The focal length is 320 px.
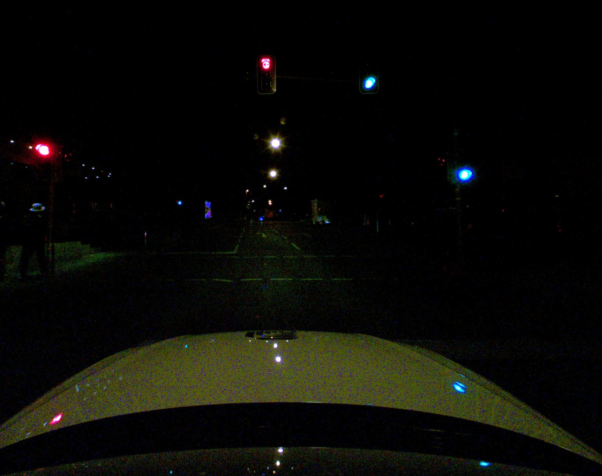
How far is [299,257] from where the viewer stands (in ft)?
37.2

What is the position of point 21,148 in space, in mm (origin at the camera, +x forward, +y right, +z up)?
(6934, -6908, 2138)

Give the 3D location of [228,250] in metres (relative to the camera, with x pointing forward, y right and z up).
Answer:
(13.09, -3.07, -0.54)

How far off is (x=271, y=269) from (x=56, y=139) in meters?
7.27

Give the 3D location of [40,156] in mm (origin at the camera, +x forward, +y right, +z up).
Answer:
(7804, -7178, 2180)

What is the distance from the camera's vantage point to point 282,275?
7.92 meters

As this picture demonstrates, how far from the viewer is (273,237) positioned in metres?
20.8

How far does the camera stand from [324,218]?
3193 centimetres

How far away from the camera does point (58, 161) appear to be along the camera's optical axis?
695 cm

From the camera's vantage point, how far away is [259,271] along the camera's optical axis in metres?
8.37

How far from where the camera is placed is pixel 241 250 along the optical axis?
1312cm

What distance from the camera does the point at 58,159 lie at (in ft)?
22.8

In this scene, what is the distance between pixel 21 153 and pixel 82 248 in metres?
4.23

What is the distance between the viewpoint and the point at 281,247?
582 inches
